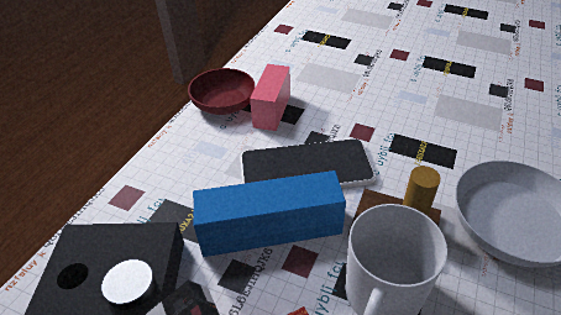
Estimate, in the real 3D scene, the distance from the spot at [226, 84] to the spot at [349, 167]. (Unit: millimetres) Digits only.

222

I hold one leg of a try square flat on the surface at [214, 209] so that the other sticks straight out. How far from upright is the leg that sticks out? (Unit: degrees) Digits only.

0

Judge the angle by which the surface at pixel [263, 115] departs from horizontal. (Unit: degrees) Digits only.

90

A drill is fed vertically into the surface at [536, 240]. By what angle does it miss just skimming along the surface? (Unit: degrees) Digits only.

90

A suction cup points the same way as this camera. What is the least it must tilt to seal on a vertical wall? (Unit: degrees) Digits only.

45

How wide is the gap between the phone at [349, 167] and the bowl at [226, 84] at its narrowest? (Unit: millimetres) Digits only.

65

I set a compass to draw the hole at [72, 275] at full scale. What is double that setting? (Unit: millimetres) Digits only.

24

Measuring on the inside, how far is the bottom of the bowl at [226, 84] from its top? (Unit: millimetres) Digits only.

22

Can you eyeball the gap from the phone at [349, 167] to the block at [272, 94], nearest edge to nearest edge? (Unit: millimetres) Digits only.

35

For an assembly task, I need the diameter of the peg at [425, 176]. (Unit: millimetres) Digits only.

26

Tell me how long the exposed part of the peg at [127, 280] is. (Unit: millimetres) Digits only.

11

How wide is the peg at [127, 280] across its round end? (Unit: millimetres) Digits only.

37

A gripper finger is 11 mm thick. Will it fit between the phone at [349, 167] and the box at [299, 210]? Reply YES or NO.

YES

